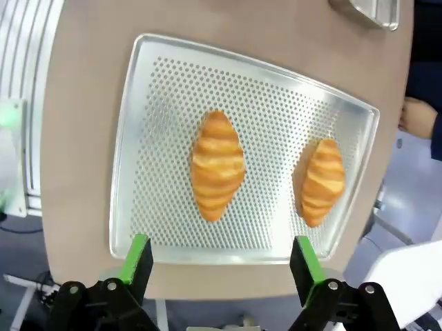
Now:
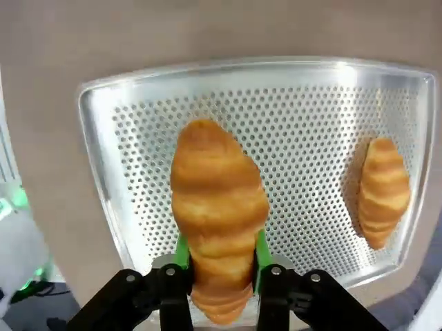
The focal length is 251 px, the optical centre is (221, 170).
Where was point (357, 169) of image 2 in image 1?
[305, 160]
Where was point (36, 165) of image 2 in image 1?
[69, 78]
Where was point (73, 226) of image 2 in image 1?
[78, 141]
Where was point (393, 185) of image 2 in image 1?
[332, 172]
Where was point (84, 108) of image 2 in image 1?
[137, 47]
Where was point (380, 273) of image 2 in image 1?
hidden
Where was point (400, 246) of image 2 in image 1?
[328, 238]
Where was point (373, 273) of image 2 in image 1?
hidden
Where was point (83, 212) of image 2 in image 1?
[93, 130]
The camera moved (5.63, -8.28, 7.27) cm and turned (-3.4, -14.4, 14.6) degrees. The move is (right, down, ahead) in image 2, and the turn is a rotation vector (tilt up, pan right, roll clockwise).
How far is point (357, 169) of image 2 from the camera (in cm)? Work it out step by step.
In image 1: (305, 160)
Lens distortion: too large to triangulate
Depth ≈ 25.7 cm
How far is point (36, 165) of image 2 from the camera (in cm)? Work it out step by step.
In image 1: (69, 78)
Lens distortion: too large to triangulate
Depth ≈ 22.2 cm
